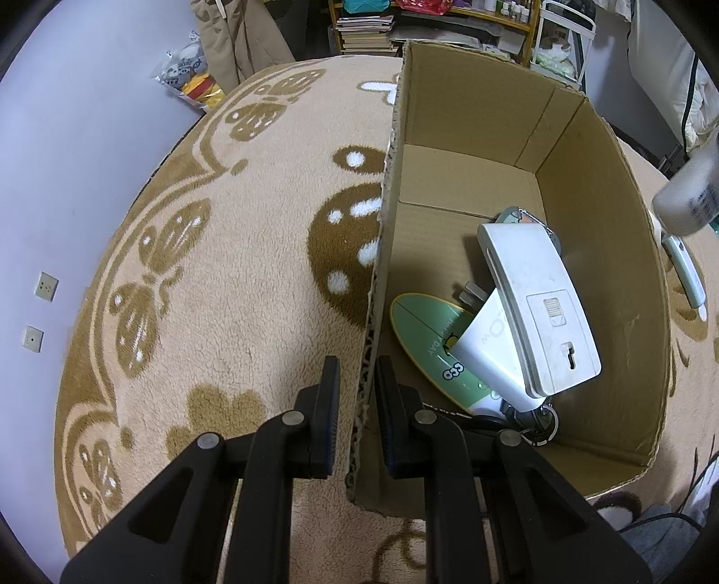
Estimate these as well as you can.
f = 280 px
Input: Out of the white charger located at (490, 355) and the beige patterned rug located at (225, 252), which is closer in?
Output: the white charger
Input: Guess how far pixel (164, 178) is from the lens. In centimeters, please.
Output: approximately 28.5 cm
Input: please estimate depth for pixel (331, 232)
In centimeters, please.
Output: approximately 20.7 cm
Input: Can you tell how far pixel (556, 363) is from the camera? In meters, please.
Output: approximately 0.108 m
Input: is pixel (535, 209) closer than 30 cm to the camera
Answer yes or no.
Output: yes
